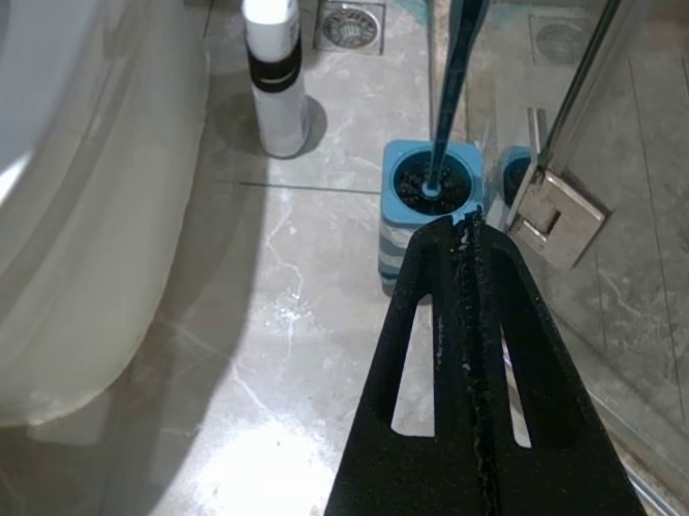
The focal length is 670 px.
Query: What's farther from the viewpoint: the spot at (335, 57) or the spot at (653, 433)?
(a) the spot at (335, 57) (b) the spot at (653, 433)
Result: a
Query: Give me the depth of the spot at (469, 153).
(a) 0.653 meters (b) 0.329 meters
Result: a
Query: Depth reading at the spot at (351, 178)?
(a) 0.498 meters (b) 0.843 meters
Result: b
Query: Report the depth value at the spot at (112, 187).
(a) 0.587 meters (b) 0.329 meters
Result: a
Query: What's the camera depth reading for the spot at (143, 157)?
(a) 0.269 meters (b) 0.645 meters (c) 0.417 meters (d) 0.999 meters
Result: b
